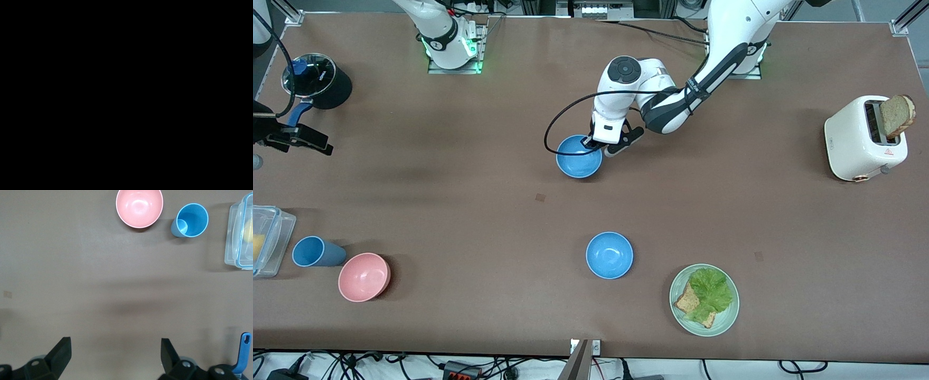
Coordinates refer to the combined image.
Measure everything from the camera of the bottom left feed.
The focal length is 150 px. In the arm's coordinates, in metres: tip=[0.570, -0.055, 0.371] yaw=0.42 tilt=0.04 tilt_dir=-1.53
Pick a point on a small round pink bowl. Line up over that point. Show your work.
Small round pink bowl: pixel (139, 208)
Where the gripper would land: (125, 286)
Offset right in the picture ≈ 0.048 m
Offset up in the picture ≈ 0.249 m
Picture right, in the arm's axes = (cos(yaw), sin(yaw)) = (cos(0.42), sin(0.42)) = (0.913, 0.408)
Picture up, in the arm's axes = (-sin(yaw), cos(yaw)) = (-0.408, 0.913)
Move = offset right × picture right + offset up × picture up = 0.048 × (0.913, 0.408) + 0.249 × (-0.408, 0.913) = (-0.058, 0.247) m
Target = tip + move = (0.570, -0.055) + (-0.058, 0.247) = (0.512, 0.192) m
Length of the move = √((-0.058)² + 0.247²) = 0.254 m
Lined up before moving (within 0.02 m)? 0.254 ≥ 0.02, so no
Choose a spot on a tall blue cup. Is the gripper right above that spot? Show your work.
Tall blue cup: pixel (190, 221)
Where the gripper would land: (125, 286)
Offset right in the picture ≈ 0.202 m
Offset up in the picture ≈ 0.205 m
Picture right, in the arm's axes = (cos(yaw), sin(yaw)) = (cos(0.42), sin(0.42)) = (0.913, 0.408)
Picture up, in the arm's axes = (-sin(yaw), cos(yaw)) = (-0.408, 0.913)
Move = offset right × picture right + offset up × picture up = 0.202 × (0.913, 0.408) + 0.205 × (-0.408, 0.913) = (0.101, 0.270) m
Target = tip + move = (0.570, -0.055) + (0.101, 0.270) = (0.671, 0.215) m
Length of the move = √(0.101² + 0.270²) = 0.288 m
Lined up (within 0.02 m)? 0.288 ≥ 0.02, so no
